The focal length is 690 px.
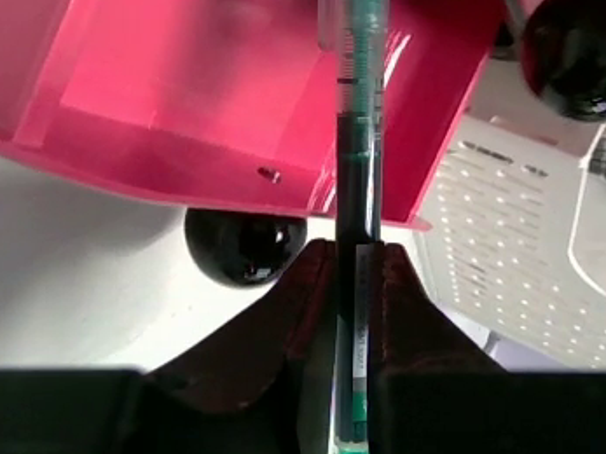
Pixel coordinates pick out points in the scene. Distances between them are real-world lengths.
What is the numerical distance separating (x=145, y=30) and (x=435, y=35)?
0.121 m

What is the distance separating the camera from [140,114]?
161mm

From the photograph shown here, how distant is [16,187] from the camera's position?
6.04 inches

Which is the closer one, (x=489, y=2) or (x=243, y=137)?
(x=243, y=137)

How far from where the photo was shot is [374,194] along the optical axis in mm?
141

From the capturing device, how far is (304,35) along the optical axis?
19.4 cm

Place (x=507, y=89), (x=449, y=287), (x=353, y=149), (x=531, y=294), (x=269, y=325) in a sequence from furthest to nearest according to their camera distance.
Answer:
(x=449, y=287)
(x=531, y=294)
(x=507, y=89)
(x=353, y=149)
(x=269, y=325)

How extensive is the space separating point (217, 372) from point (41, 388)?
4.6cm

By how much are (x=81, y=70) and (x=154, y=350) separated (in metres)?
0.107

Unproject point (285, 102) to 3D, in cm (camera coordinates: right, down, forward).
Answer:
(-0.5, -3.7, 20.4)

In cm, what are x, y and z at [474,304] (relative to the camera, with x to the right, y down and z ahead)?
(11.5, 5.2, 45.6)

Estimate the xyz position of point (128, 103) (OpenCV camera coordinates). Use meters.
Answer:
(-0.039, -0.028, 0.157)

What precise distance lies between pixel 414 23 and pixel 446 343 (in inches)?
6.77

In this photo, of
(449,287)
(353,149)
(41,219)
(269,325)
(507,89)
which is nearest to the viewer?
(269,325)

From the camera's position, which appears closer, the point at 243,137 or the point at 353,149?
the point at 353,149

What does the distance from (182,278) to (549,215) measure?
0.539 ft

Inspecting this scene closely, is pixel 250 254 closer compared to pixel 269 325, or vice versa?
pixel 269 325

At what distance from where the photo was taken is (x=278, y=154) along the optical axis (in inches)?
8.44

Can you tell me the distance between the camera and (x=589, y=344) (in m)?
0.393

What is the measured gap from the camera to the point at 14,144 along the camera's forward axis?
0.321 ft

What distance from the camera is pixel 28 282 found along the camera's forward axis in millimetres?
168

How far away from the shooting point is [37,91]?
0.319 ft

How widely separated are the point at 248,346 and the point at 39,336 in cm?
10.6
